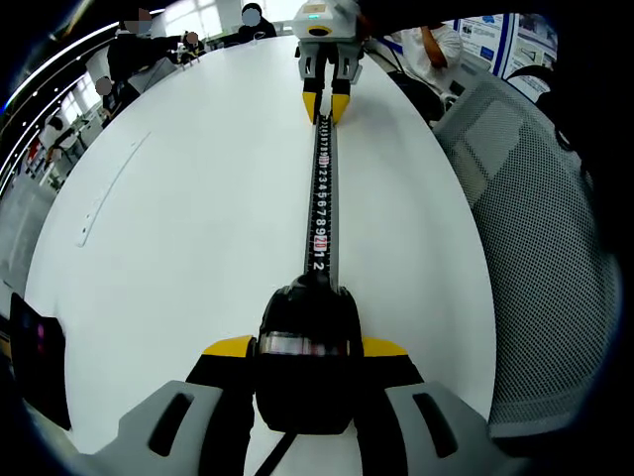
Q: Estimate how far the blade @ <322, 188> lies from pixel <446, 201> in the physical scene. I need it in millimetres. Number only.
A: 146
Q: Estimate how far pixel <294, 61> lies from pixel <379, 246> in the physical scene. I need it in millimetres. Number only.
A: 644
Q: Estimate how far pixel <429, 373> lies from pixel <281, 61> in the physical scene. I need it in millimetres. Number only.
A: 802
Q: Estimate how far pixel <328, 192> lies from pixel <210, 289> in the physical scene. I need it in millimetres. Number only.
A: 148
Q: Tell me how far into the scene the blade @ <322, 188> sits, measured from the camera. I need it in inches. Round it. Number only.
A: 8
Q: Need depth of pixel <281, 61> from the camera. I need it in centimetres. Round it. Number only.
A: 49
